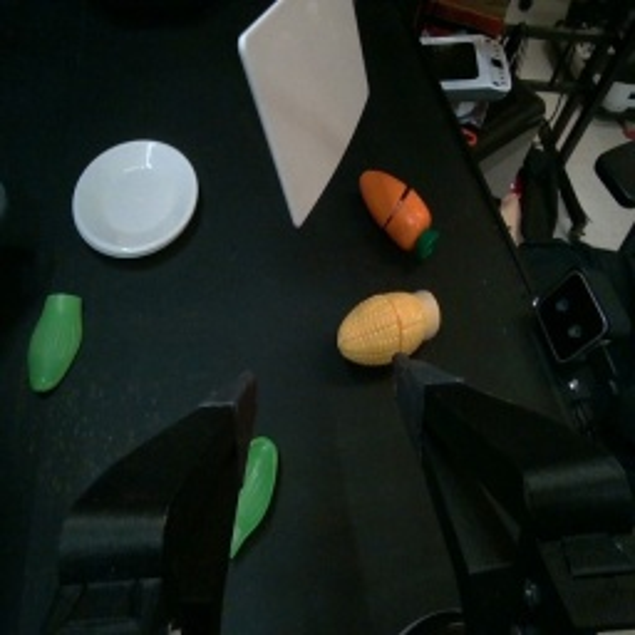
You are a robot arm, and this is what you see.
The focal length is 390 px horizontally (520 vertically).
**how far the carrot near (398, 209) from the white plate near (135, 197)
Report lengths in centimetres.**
23

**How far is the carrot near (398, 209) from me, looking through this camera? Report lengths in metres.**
0.33

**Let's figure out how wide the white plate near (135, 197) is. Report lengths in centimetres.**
10

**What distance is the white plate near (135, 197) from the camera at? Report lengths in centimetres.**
34

